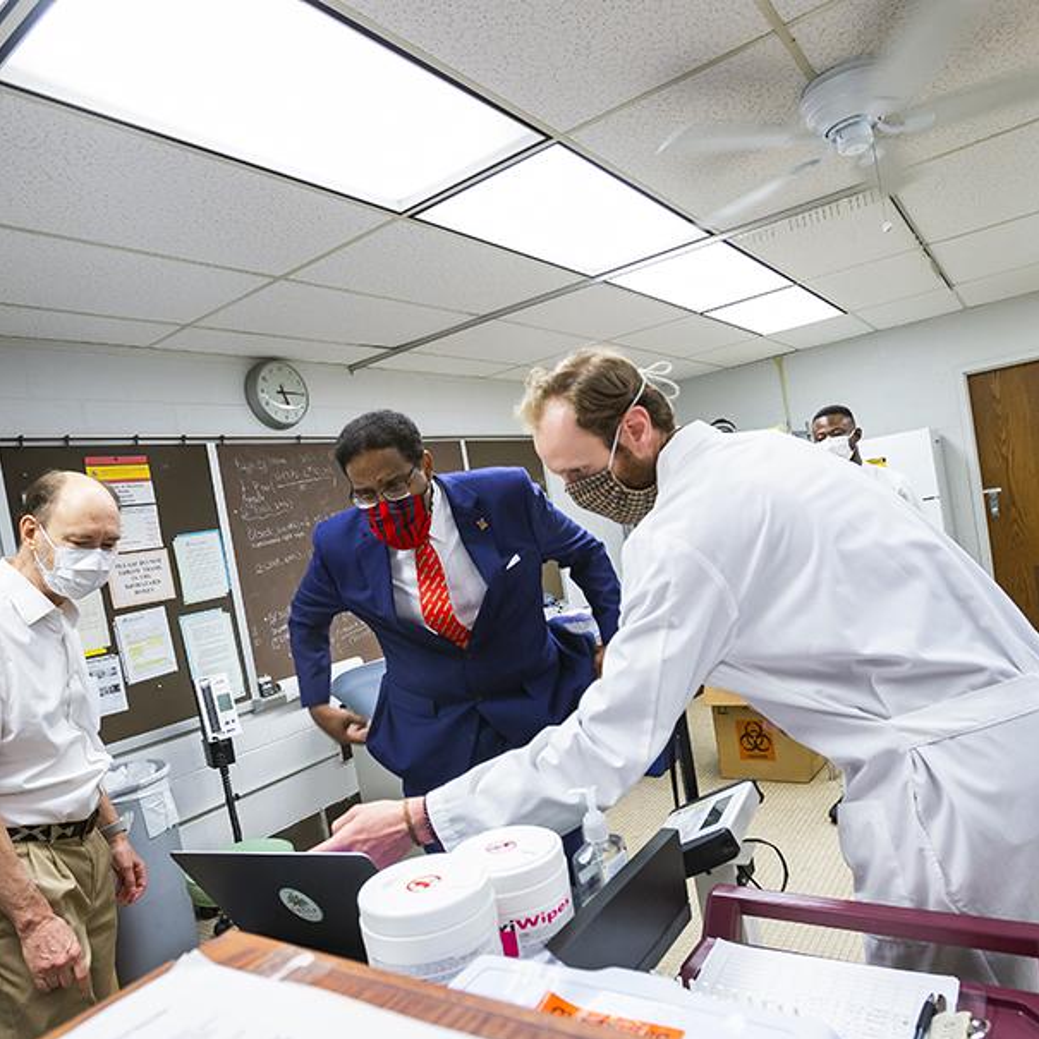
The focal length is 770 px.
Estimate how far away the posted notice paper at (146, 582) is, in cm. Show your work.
Edges: (108, 583), (172, 574)
Real span ≈ 26.6 cm
Span in pixels = √((172 - 108)² + (583 - 574)²) = 65 px
Distance = focal length × real span / span in pixels = 770 × 26.6 / 65 = 315.1 cm
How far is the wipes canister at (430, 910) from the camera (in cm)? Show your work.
Edges: (358, 918), (498, 918)
Real span ≈ 11.9 cm
Span in pixels = 498 - 358 = 140 px
Distance = focal length × real span / span in pixels = 770 × 11.9 / 140 = 65.5 cm
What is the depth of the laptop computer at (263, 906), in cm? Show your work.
Edges: (173, 855), (368, 880)
Real span ≈ 21.7 cm
Span in pixels = √((368 - 173)² + (880 - 855)²) = 197 px
Distance = focal length × real span / span in pixels = 770 × 21.7 / 197 = 84.8 cm
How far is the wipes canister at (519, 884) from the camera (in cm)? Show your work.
Edges: (479, 834), (544, 957)
Real span ≈ 13.3 cm
Span in pixels = √((544 - 479)² + (957 - 834)²) = 139 px
Distance = focal length × real span / span in pixels = 770 × 13.3 / 139 = 73.7 cm
